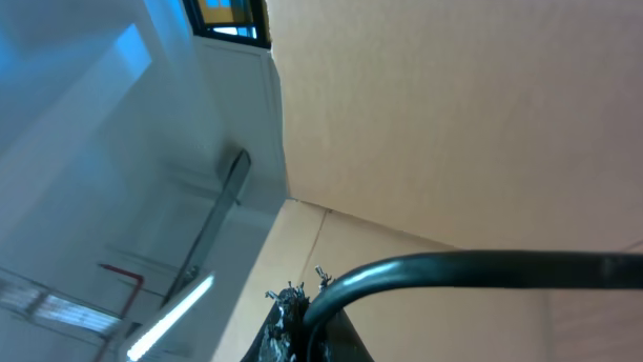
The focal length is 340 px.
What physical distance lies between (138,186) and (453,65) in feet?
9.811

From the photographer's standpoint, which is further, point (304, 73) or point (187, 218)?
point (187, 218)

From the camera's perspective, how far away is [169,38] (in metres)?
2.553

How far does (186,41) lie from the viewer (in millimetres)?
2708

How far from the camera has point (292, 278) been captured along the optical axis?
3.004ft

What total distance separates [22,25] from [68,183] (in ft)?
3.264

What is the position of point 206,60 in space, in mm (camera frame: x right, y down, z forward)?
(-928, -970, 2728)

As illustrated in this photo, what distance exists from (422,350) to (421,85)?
0.651 m

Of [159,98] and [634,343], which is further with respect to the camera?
[159,98]

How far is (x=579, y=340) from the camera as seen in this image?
2.548 ft

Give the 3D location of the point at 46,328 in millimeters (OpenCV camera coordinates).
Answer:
(-2053, 1104, 2487)

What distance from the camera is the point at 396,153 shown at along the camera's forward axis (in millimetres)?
673

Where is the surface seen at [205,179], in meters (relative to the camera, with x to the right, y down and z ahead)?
(-1.196, -0.016, 3.494)

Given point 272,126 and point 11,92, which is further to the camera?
point 272,126

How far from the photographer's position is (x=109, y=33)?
225.3 centimetres

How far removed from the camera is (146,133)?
2.767 meters

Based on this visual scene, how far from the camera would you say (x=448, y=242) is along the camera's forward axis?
0.904 metres

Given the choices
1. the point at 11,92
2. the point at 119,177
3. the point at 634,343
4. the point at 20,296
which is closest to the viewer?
the point at 634,343

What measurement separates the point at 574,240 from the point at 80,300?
3.281 m

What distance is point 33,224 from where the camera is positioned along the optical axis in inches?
85.98

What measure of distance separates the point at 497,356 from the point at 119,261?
309.7 centimetres

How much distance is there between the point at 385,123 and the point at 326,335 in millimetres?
576

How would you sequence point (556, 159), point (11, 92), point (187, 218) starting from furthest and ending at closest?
point (187, 218) > point (11, 92) > point (556, 159)
